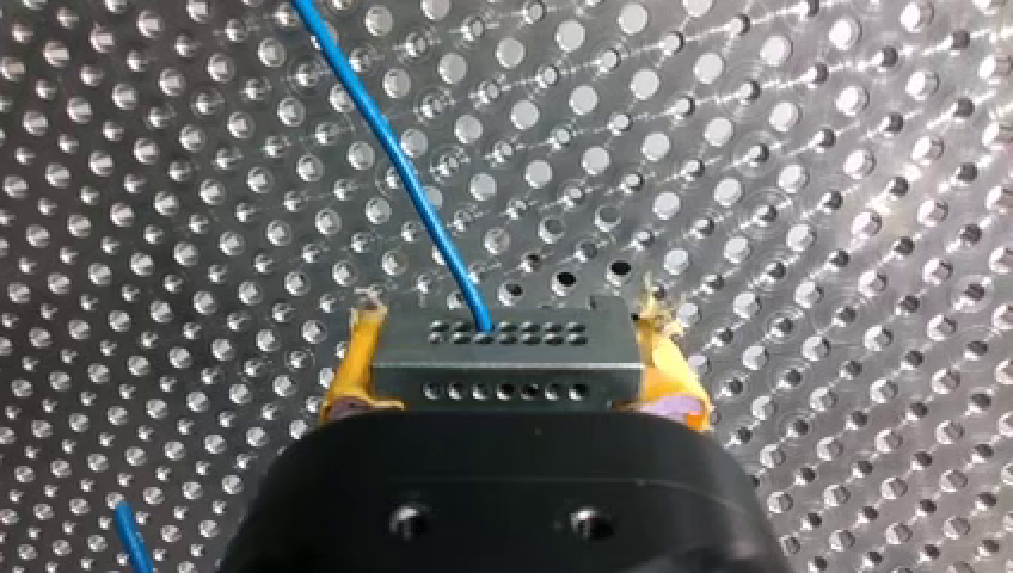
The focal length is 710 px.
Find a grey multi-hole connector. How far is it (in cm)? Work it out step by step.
Position in the image: (557, 356)
Edge pixels: (376, 353), (639, 353)
Span in the image = 639 − 376 = 263 px
Real span ≈ 4.3 cm
Distance = focal length × real span / span in the image = 710 × 4.3 / 263 = 11.6 cm
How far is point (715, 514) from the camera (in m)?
0.07
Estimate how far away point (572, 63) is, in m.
0.23
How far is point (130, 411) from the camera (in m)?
0.30
